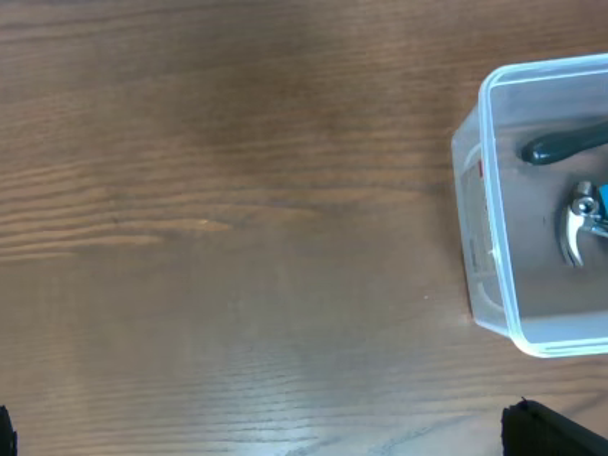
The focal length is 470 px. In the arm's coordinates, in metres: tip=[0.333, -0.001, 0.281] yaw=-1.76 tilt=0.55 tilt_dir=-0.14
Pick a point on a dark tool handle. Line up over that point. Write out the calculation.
Dark tool handle: at (551, 149)
Spot straight below the gripper: (286, 335)
Gap right in the image: about 0.210 m
Gap up in the image: about 0.150 m
Image right, in the arm's axes = (cos(yaw), sin(yaw)) = (cos(-1.76), sin(-1.76)) = (-0.188, -0.982)
Image up, in the arm's axes = (-sin(yaw), cos(yaw)) = (0.982, -0.188)
Move = gap right * image right + gap up * image up = 0.210 * (-0.188, -0.982) + 0.150 * (0.982, -0.188) = (0.108, -0.234) m
Target = tip + move = (0.333, -0.001) + (0.108, -0.234) = (0.441, -0.235) m
Length of the move = sqrt(0.108^2 + (-0.234)^2) = 0.258 m
Already lined up (within 0.02 m)? 0.258 >= 0.02, so no
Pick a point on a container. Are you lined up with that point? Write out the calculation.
Container: at (569, 310)
Spot straight below the gripper: (286, 335)
Gap right in the image: about 0.233 m
Gap up in the image: about 0.022 m
Image right, in the arm's axes = (cos(yaw), sin(yaw)) = (cos(-1.76), sin(-1.76)) = (-0.188, -0.982)
Image up, in the arm's axes = (-sin(yaw), cos(yaw)) = (0.982, -0.188)
Move = gap right * image right + gap up * image up = 0.233 * (-0.188, -0.982) + 0.022 * (0.982, -0.188) = (-0.022, -0.233) m
Target = tip + move = (0.333, -0.001) + (-0.022, -0.233) = (0.311, -0.234) m
Length of the move = sqrt((-0.022)^2 + (-0.233)^2) = 0.234 m
Lined up (within 0.02 m)? 0.234 >= 0.02, so no
